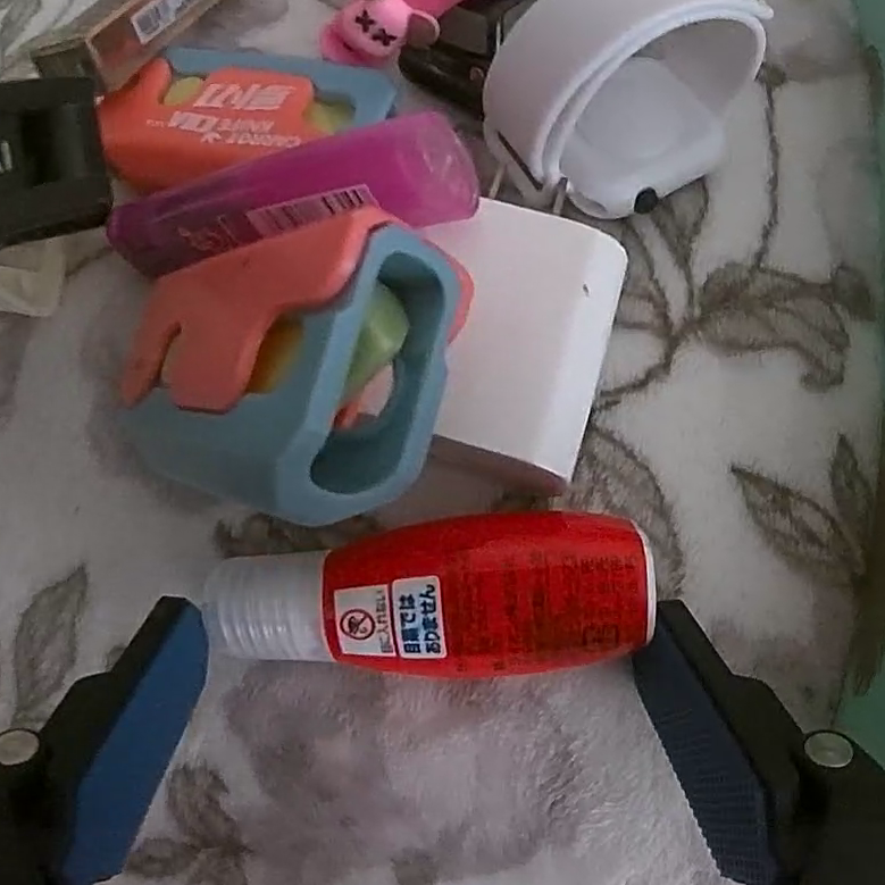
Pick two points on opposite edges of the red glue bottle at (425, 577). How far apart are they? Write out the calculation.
True span: about 2.5 cm
Endpoints: (421, 522), (434, 678)
Apparent span = sqrt((434 - 421)^2 + (678 - 522)^2) = 157 px
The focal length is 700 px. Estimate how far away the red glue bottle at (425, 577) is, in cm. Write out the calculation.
Distance = focal length * true span / apparent span = 700 * 2.5 / 157 = 11.1 cm
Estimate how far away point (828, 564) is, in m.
0.116
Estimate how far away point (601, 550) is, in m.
0.100
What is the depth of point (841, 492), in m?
0.119
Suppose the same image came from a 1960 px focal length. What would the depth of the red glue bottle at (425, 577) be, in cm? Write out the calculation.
Distance = focal length * true span / apparent span = 1960 * 2.5 / 157 = 31.2 cm
